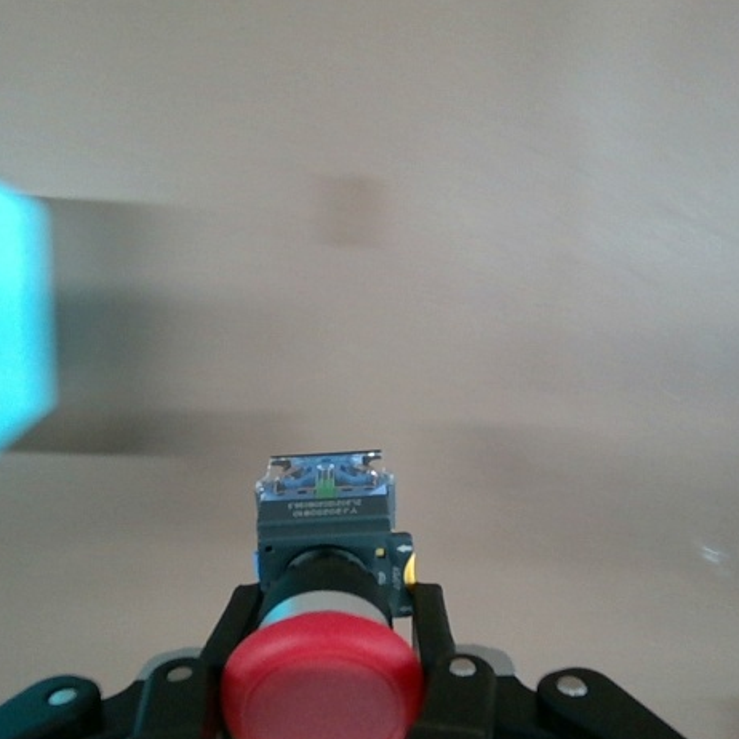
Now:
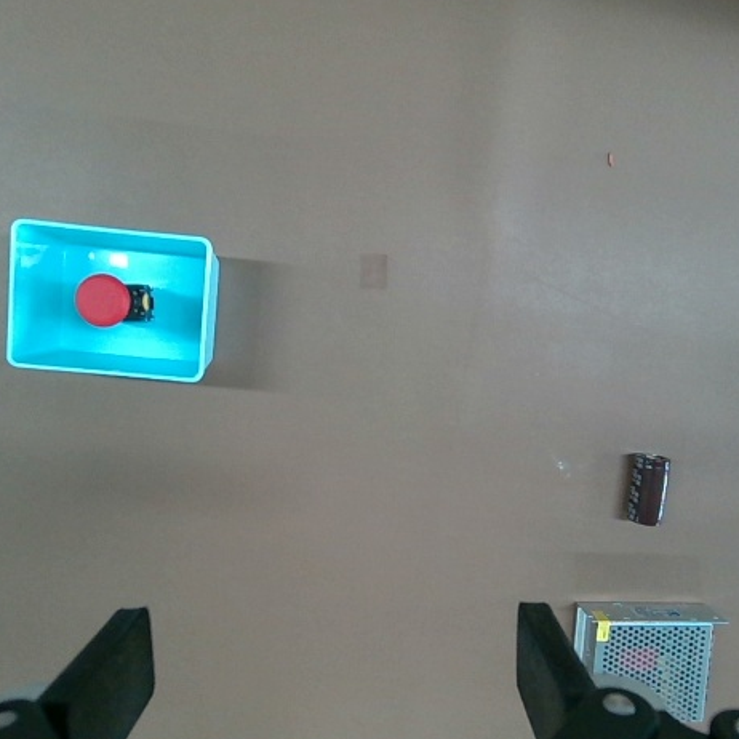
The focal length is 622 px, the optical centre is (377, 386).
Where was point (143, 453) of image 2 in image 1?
out of view
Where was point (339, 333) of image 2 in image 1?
[293, 335]
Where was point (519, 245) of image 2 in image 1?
[639, 144]
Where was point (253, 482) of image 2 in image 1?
[149, 619]
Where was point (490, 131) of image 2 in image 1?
out of view
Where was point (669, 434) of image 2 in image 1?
out of view
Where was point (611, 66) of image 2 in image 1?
out of view
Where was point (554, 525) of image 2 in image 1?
[697, 656]
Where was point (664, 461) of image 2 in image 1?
out of view
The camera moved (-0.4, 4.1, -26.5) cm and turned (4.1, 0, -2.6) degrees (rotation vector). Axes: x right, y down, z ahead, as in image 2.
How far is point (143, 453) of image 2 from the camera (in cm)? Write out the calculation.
In image 1: out of view, so can't triangulate
Estimated depth ≈ 54.0 cm
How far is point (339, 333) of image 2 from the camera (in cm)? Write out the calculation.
In image 1: (293, 335)
Lens distortion: small
Without the rotation = (293, 335) rotated by (-4.1, 0, 2.6) degrees = (295, 376)
Shift in x = 295 − 339 = -44 px
Pixels from centre = 295 − 377 = -82 px
Depth = (focal length × move right − pixels from centre × move ahead) ÷ shift = (622 × (-0.4) − (-82) × (-26.5)) ÷ (-44) = (-248.8 − 2173) ÷ (-44) = -2421.8 ÷ (-44) = 55.0 cm
